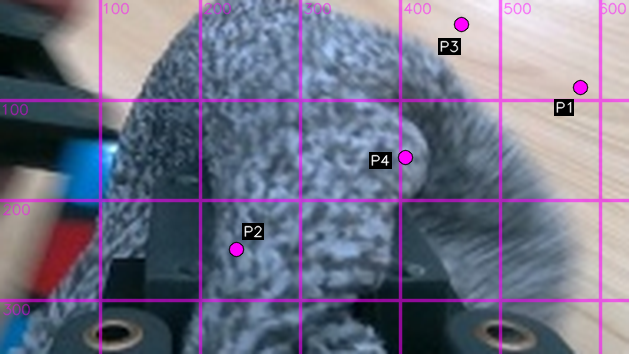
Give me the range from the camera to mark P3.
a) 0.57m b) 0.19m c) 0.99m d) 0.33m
d
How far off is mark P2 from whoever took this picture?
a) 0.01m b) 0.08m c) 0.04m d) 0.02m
b
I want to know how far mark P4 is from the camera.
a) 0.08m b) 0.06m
a
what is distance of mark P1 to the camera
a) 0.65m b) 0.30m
b
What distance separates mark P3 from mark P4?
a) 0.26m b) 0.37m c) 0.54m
a
